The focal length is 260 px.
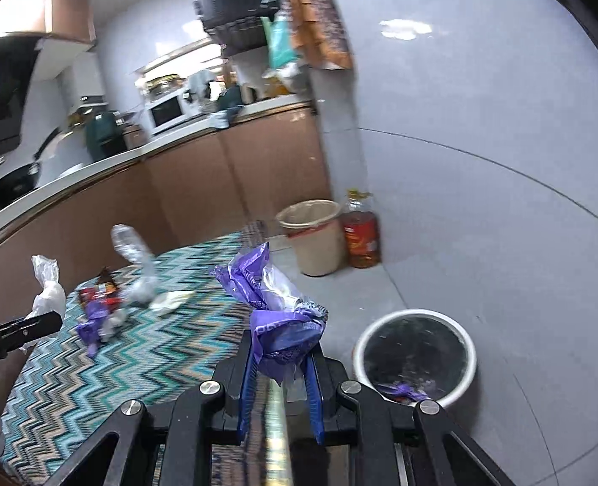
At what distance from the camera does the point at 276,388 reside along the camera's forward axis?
9.35 inches

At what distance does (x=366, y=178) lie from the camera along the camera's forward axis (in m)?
1.14

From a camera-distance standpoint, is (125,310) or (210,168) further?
(210,168)

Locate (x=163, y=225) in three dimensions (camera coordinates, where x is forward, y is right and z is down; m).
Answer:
(1.289, -0.738, -0.112)

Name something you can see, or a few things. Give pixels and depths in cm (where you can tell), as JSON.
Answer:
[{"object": "purple wrapper scrap", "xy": [93, 321], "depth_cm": 32.3}, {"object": "red-labelled oil bottle", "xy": [362, 236], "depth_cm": 111.0}, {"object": "purple plastic wrapper", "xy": [275, 316], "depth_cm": 10.4}, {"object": "red snack packet", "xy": [99, 295], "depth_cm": 35.1}, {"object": "crushed clear bottle", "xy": [135, 249]}, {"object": "zigzag-patterned desk", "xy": [84, 380], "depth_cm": 25.4}]

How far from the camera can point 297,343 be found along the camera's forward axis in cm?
10.0

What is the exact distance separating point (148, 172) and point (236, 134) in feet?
1.72

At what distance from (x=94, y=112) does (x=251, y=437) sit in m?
2.08

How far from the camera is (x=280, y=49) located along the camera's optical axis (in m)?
0.84

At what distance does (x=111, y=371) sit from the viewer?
271mm

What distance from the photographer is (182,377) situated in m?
0.25

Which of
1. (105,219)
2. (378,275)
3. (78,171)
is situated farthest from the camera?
(378,275)

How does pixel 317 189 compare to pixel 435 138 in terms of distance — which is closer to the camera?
pixel 435 138

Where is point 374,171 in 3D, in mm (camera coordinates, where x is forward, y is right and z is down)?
(982, 302, -287)

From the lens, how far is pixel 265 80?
152.3 centimetres

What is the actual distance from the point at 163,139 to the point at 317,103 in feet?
2.57

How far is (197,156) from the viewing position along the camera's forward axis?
47.62 inches

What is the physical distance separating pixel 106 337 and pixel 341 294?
88.5 centimetres
